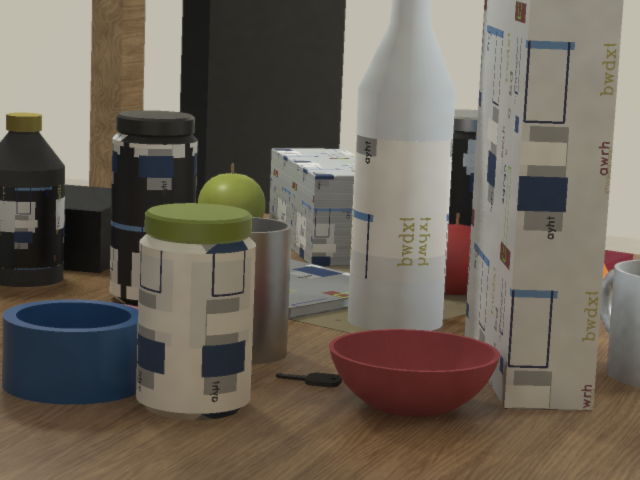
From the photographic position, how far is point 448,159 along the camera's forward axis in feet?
4.257

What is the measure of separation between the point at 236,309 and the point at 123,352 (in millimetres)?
91

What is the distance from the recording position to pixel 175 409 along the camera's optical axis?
3.429 feet

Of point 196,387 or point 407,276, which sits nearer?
point 196,387

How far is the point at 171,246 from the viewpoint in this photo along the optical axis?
103.1 centimetres

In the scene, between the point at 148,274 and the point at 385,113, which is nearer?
the point at 148,274

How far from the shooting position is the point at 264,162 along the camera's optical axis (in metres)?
2.669

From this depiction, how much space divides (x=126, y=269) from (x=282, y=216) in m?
0.335

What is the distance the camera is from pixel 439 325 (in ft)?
4.339

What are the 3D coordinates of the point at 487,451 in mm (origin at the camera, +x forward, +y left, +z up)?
(1013, -101, -128)

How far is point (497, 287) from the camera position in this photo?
1.146 m

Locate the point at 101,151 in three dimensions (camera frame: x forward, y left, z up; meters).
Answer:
(4.216, 0.551, 0.223)

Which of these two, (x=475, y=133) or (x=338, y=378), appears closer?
(x=338, y=378)

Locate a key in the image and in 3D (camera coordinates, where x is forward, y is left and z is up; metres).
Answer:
[314,379], at (1.146, 0.004, -0.096)

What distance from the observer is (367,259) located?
1.300 meters

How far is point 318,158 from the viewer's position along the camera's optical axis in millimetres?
1642

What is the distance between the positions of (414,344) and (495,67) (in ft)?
0.675

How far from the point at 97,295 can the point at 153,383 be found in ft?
1.152
